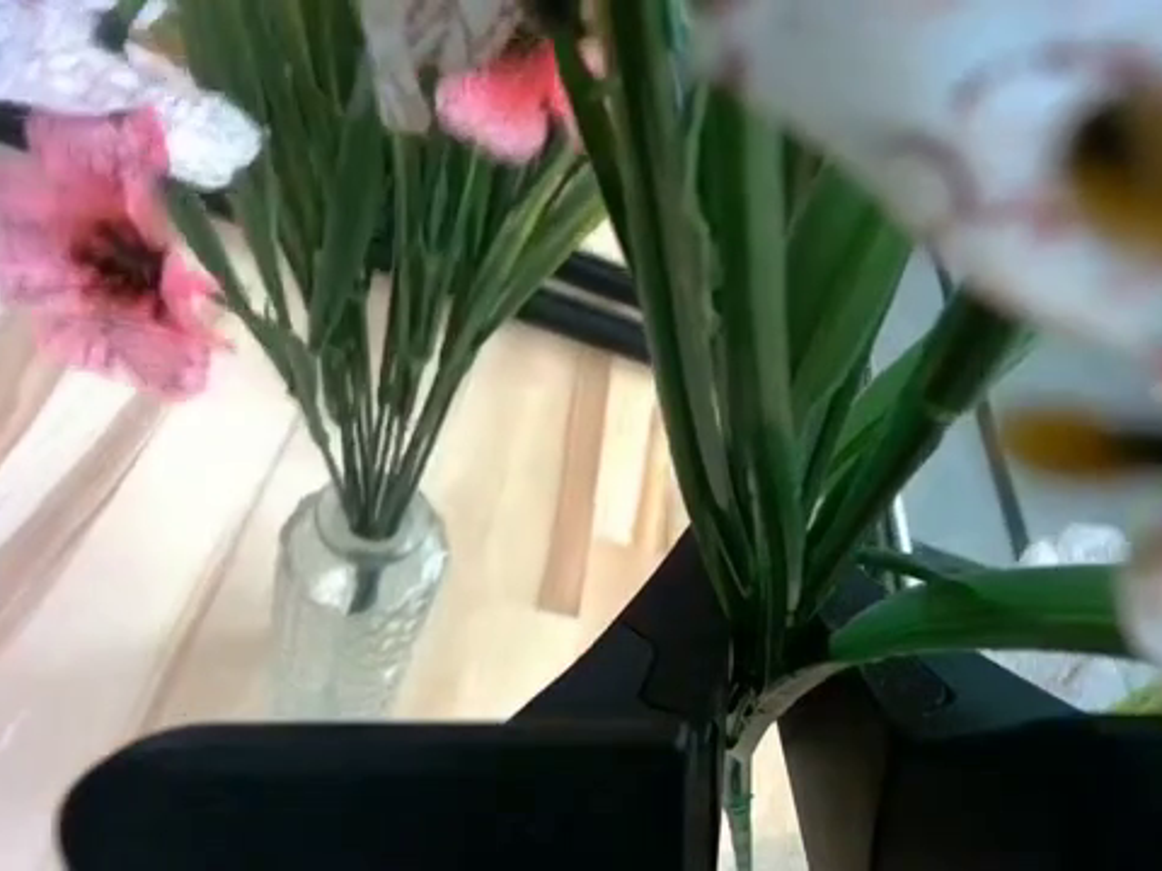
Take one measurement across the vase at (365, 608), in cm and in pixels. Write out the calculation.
Real size ≈ 5.0 cm
Edge pixels: (273, 601), (428, 613)
Apparent size = √((428 − 273)² + (613 − 601)²) = 155 px
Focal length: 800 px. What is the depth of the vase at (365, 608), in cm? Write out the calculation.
Distance = focal length × real size / apparent size = 800 × 5.0 / 155 = 25.8 cm
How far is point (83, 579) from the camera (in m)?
0.32
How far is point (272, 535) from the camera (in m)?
0.37
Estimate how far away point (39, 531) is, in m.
0.33
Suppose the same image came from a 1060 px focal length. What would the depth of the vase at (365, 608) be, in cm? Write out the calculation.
Distance = focal length × real size / apparent size = 1060 × 5.0 / 155 = 34.2 cm
